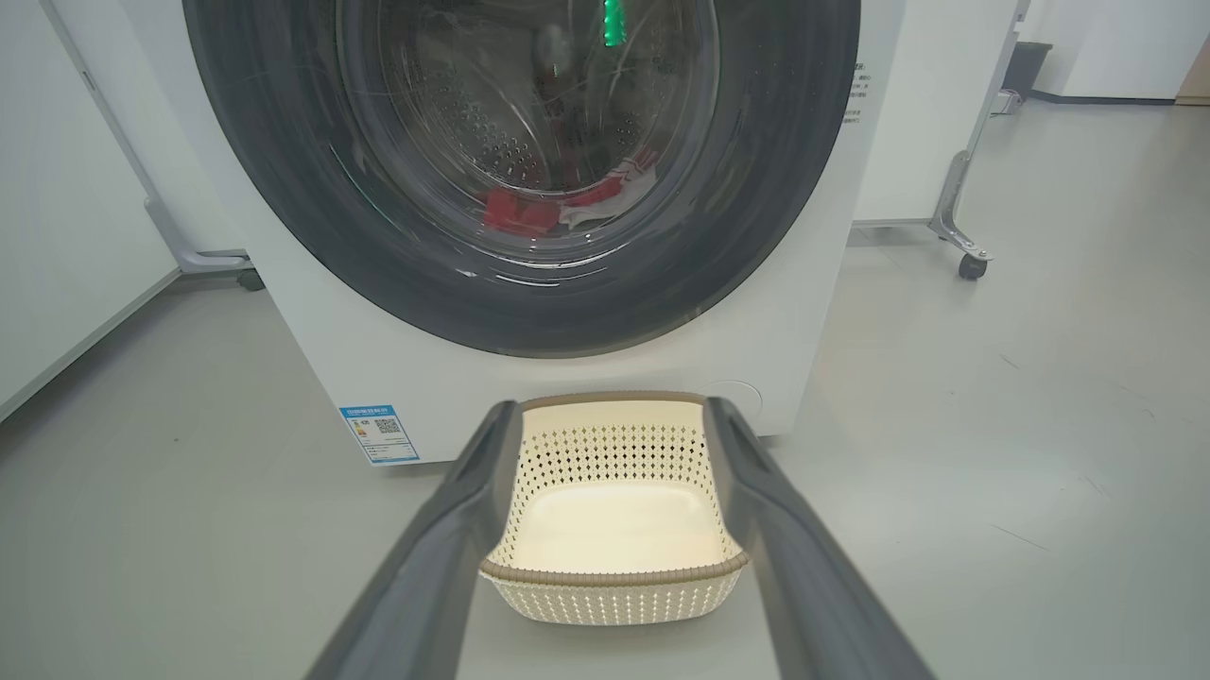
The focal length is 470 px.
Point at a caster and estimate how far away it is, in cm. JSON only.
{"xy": [972, 267], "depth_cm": 99.3}
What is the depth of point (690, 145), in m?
0.394
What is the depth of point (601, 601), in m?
0.391
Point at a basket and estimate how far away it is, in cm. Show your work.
Pixel: (615, 555)
Edges: (614, 394), (614, 624)
Apparent size = 624 - 394 = 230 px
Actual size ≈ 23.4 cm
Depth = focal length * actual size / apparent size = 470 * 23.4 / 230 = 47.8 cm
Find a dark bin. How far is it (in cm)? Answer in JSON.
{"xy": [1027, 59], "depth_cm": 220.3}
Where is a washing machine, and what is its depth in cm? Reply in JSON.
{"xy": [535, 182], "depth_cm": 45.6}
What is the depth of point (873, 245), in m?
1.149
